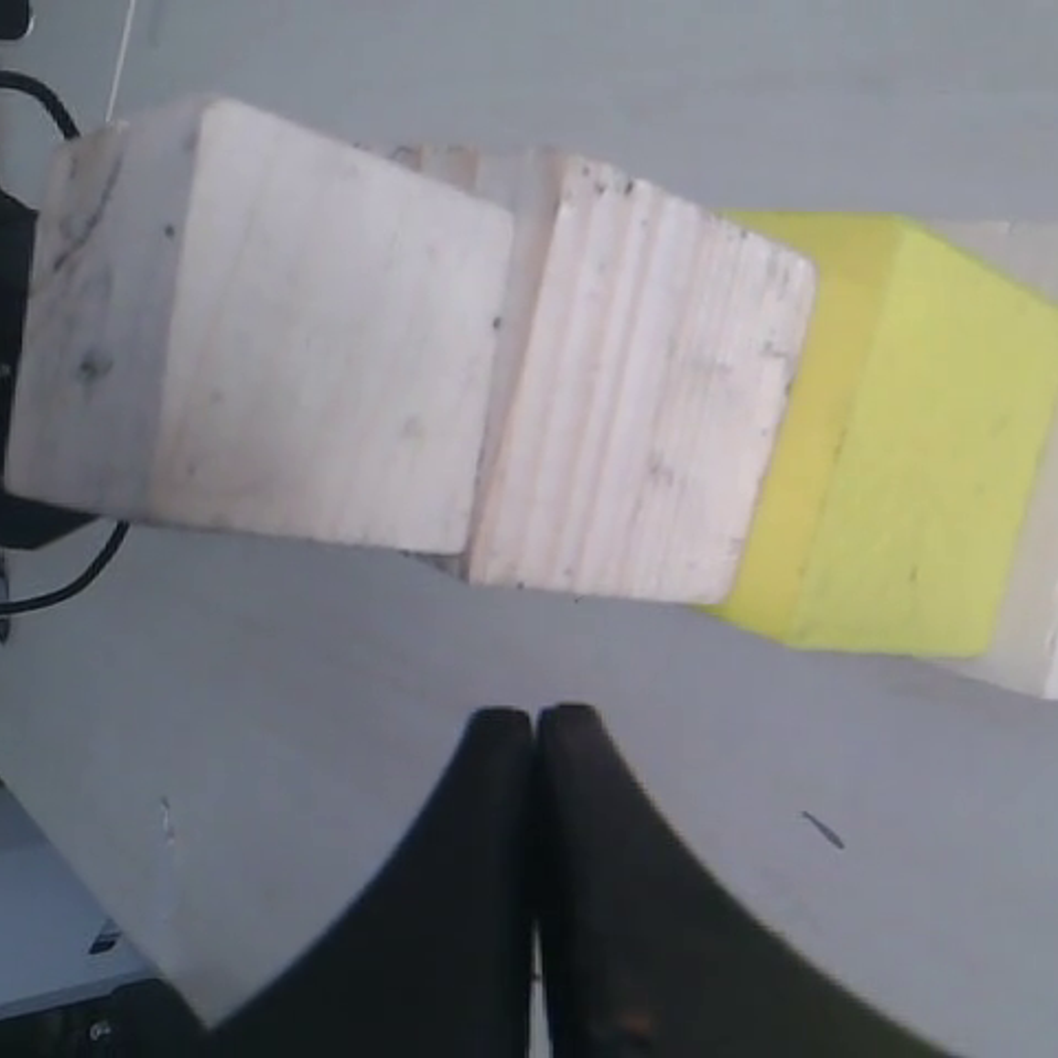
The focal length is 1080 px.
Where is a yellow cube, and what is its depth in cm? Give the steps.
Position in the image: (929, 384)
Edge pixels: (886, 652), (906, 220)
Span in pixels = √((906 − 886)² + (652 − 220)²) = 432 px
Physical span ≈ 6.4 cm
Distance = focal length × physical span ÷ span in pixels = 1080 × 6.4 ÷ 432 = 16.0 cm
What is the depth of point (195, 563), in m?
0.566
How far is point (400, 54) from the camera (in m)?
0.486
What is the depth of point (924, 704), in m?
0.274
